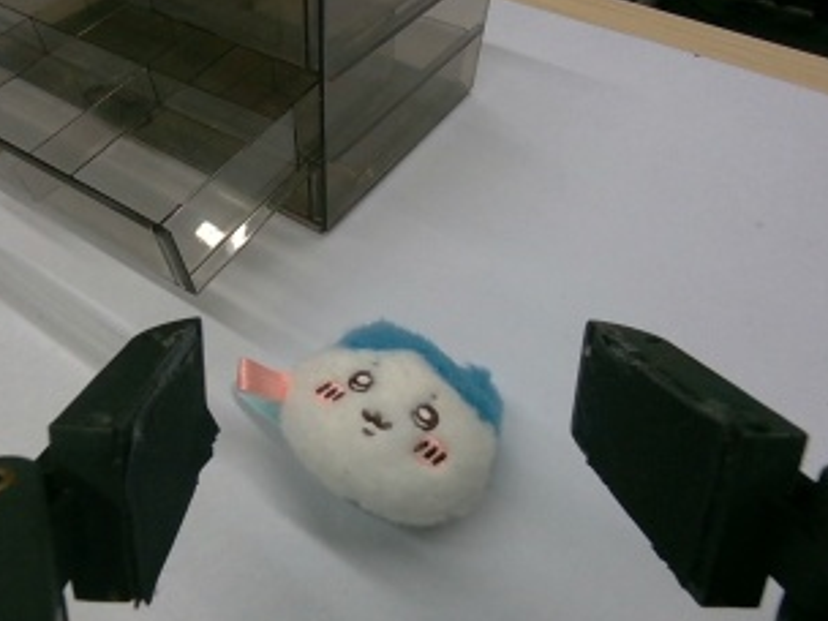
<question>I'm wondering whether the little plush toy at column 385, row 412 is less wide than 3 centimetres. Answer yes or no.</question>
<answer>no</answer>
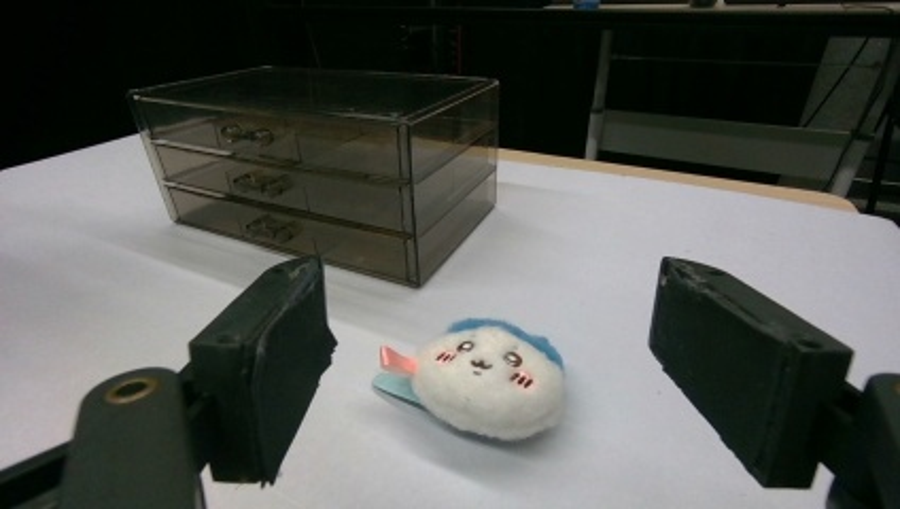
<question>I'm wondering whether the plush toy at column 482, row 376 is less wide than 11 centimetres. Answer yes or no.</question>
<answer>yes</answer>
